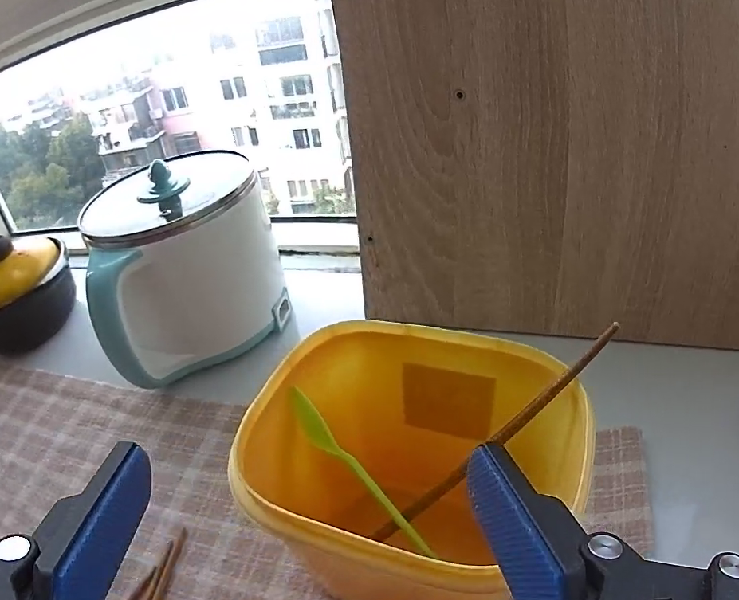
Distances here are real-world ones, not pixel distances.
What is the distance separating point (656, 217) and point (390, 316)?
10.04 inches

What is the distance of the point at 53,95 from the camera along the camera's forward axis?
518 mm

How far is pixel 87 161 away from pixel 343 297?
418 mm

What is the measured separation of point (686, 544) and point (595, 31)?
0.360 meters

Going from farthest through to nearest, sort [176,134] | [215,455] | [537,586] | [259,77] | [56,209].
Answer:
1. [56,209]
2. [176,134]
3. [259,77]
4. [215,455]
5. [537,586]

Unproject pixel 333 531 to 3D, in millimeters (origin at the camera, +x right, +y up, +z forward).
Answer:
(-11, -80, 156)

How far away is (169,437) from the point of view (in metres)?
0.367

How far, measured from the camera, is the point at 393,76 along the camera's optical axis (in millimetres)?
346

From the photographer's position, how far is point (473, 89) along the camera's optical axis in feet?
1.110

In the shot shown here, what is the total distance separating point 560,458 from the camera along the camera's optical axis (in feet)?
0.662

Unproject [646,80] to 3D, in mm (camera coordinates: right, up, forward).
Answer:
(212, 163, 298)

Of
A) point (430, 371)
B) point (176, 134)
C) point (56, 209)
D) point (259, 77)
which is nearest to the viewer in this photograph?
point (430, 371)

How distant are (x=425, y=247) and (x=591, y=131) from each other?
0.170m

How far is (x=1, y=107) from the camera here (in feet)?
1.762

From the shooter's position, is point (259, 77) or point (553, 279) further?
point (259, 77)

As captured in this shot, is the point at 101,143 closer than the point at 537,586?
No

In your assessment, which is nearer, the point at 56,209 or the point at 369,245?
the point at 369,245

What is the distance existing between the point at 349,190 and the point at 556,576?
50.9 centimetres

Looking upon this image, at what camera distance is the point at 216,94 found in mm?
501

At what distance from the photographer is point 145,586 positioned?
10.36 inches

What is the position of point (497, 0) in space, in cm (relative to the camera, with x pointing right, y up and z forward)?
(9.8, 21.5, 29.9)

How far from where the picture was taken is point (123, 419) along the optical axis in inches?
15.14

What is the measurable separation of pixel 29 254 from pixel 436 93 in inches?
18.54
